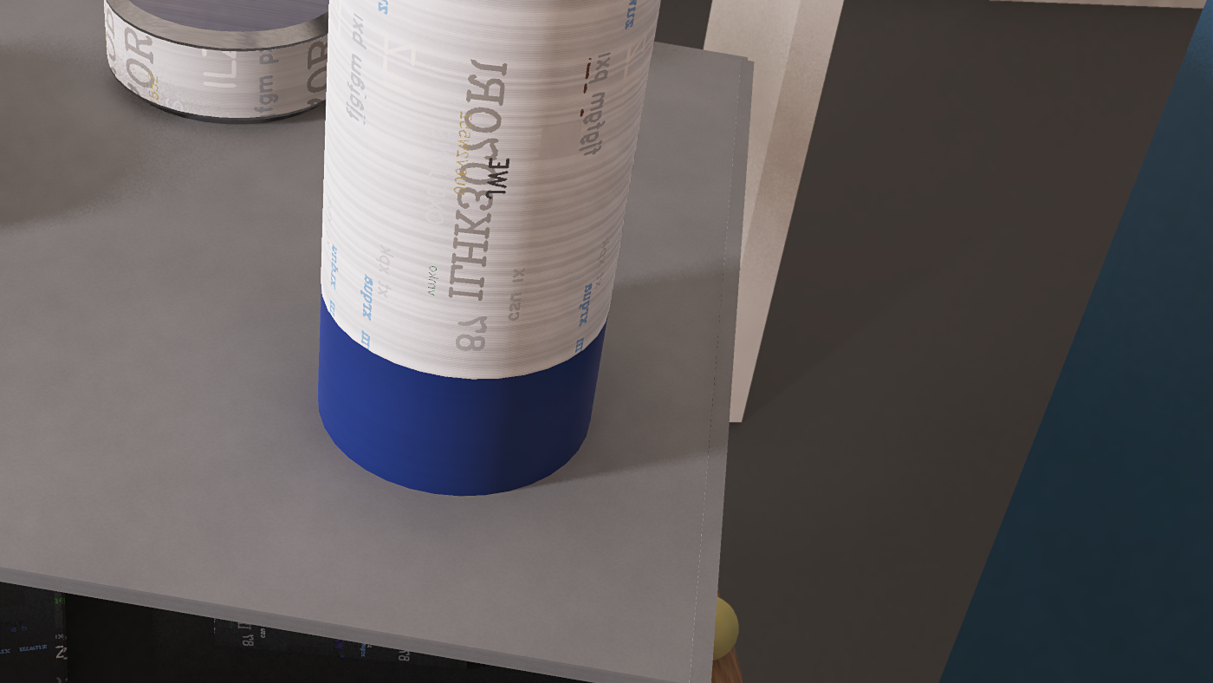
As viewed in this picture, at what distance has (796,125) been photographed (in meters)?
2.009

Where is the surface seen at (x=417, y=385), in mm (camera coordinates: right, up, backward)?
(-47, -11, -404)

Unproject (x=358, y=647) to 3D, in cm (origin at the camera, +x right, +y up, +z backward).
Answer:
(-8.6, -10.5, -56.3)

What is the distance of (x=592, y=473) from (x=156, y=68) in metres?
0.216

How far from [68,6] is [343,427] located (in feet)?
0.853

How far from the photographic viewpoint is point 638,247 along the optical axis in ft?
1.727

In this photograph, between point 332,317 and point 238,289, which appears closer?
point 332,317

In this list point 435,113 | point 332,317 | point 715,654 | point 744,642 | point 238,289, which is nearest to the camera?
point 435,113

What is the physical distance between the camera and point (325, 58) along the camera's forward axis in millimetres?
553

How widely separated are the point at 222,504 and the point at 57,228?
13.1cm

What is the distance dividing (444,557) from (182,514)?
6.6cm

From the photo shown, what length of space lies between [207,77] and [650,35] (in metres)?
0.217

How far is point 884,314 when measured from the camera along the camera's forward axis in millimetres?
2571

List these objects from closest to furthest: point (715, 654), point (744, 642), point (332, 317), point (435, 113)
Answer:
point (435, 113)
point (332, 317)
point (715, 654)
point (744, 642)

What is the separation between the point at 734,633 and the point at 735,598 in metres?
1.079

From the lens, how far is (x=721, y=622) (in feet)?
3.196

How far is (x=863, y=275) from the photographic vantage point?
104.29 inches

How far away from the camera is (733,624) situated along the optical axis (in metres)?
0.980

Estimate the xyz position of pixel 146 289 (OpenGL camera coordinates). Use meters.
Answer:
(-0.134, 0.015, -0.476)

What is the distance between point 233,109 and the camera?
0.544m

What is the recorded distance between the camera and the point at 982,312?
261.1cm

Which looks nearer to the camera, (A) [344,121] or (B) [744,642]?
(A) [344,121]

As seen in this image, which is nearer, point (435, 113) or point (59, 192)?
point (435, 113)
